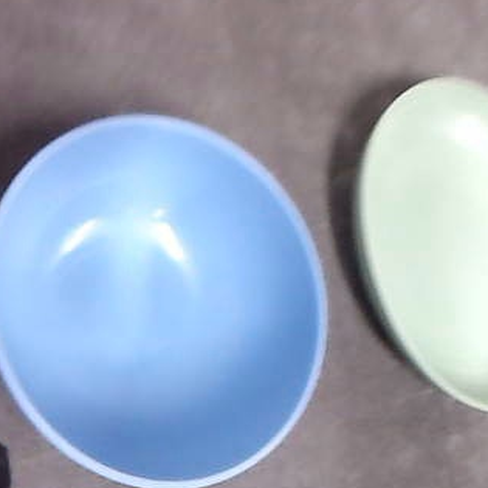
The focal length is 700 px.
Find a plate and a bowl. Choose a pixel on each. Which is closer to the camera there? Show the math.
Plate: pixel (473, 244), depth ≈ 43.8 cm
Bowl: pixel (154, 299), depth ≈ 30.7 cm
Comparison: 30.7 < 43.8
Closer: bowl
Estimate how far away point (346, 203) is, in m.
0.390
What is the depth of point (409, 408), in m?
0.389
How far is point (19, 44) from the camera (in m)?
0.298
